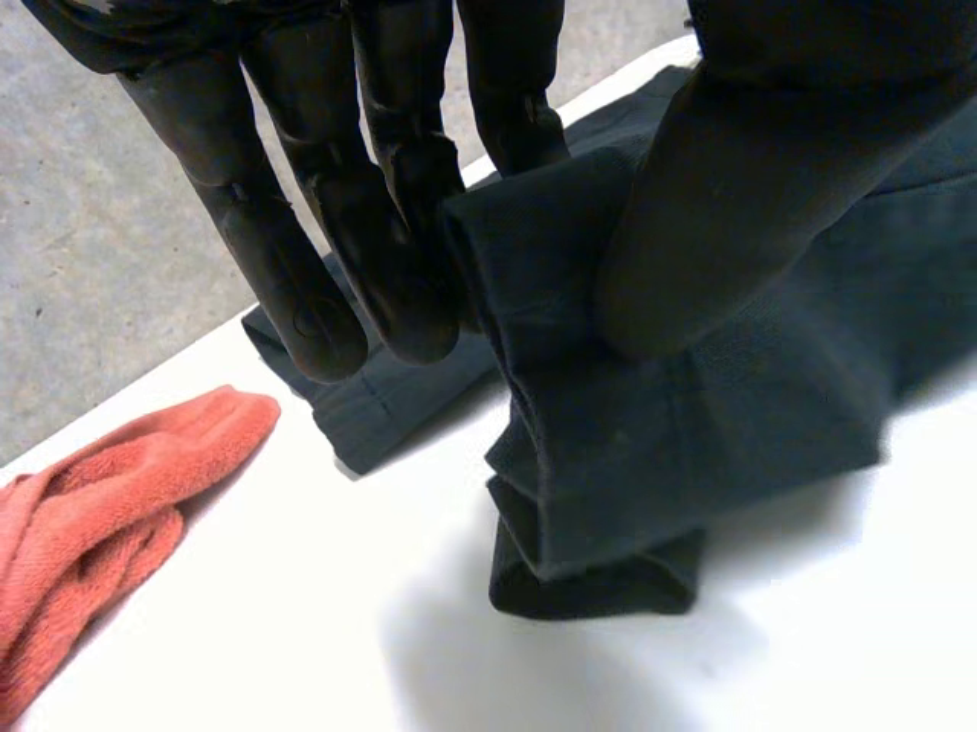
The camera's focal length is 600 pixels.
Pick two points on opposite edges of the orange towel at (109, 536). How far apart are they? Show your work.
Real size ≈ 7.6 cm
Endpoints: (41, 472), (149, 574)
Apparent size = √((149 − 41)² + (574 − 472)²) = 149 px
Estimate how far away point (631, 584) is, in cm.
18.6
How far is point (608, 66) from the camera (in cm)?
84.1
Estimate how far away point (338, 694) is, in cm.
19.6
